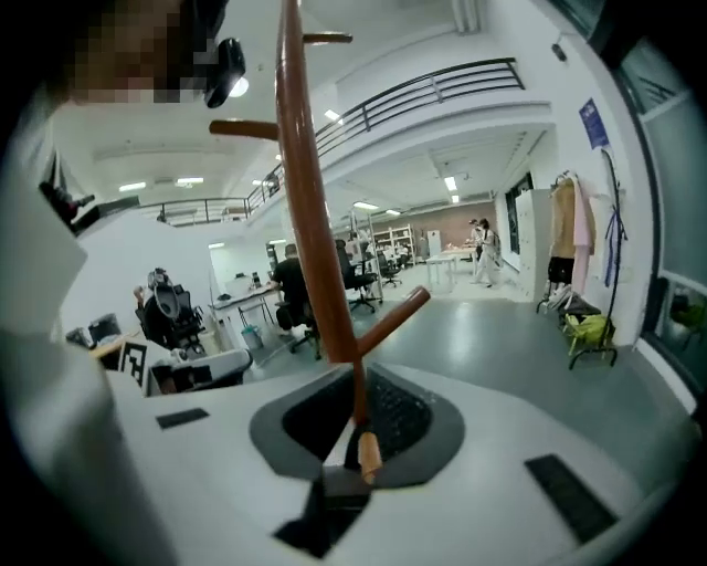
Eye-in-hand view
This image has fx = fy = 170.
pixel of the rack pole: (309,221)
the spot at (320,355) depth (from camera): 1.80 meters.
